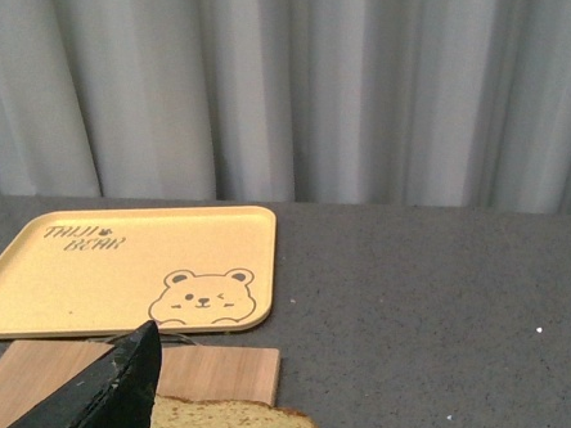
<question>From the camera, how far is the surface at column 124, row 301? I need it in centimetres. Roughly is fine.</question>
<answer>About 54 centimetres.</answer>
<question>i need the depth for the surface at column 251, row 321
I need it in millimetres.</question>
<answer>It's 492 millimetres away.</answer>
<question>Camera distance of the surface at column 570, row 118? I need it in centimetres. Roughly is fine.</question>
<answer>The camera is 62 centimetres from the surface at column 570, row 118.</answer>
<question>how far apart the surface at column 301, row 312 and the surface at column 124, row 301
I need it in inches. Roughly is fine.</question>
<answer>7 inches</answer>
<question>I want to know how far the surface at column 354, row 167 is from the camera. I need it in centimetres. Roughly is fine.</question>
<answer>Roughly 69 centimetres from the viewpoint.</answer>
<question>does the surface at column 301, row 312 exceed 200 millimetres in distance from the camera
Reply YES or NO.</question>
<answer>YES</answer>
